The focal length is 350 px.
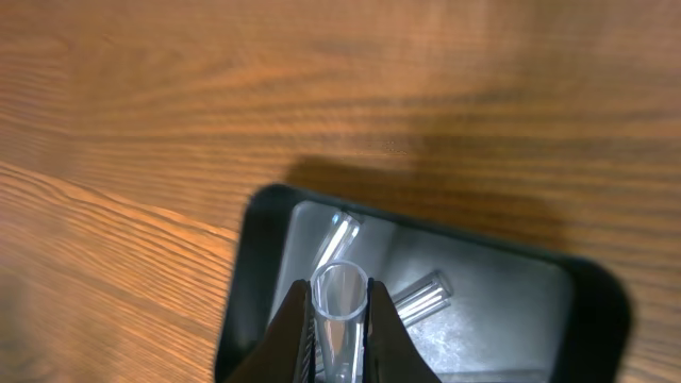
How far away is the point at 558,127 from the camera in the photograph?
18.7 cm

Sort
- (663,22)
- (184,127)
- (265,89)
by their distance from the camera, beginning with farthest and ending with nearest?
1. (184,127)
2. (265,89)
3. (663,22)

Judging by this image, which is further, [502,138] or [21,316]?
[21,316]

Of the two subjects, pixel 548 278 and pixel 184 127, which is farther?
pixel 184 127

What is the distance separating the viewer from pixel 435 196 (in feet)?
0.678

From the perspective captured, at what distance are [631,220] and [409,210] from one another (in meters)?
0.112

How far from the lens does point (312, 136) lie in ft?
0.771

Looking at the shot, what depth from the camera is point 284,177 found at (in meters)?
0.241

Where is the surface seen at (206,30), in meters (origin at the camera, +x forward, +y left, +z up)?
(0.268, 0.102, 0.127)

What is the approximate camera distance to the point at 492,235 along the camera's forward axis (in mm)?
192

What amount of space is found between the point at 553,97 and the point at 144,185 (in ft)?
0.969

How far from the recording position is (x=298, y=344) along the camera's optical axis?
0.069 meters

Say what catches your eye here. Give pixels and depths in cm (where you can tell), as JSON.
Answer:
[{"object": "black tray", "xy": [247, 279], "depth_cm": 21.3}, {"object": "clear test tube", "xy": [342, 289]}]

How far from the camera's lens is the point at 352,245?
0.219m

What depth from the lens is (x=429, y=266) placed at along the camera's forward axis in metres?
0.205

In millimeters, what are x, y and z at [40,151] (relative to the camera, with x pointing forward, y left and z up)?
(328, 283, 41)

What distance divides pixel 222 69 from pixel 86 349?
0.871 ft

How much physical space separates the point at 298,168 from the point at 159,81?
5.80 inches
